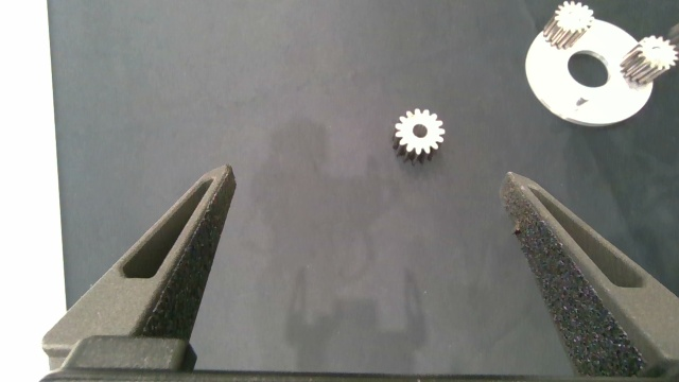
Suppose the image is cut in two down the middle and only the right piece is saved. Is the part of the round silver plate near (590, 106) in the saved piece?
=> Yes
Left or right: which direction should I push the round silver plate near (590, 106) to widen its gap from the photo's centre line?
=> Right
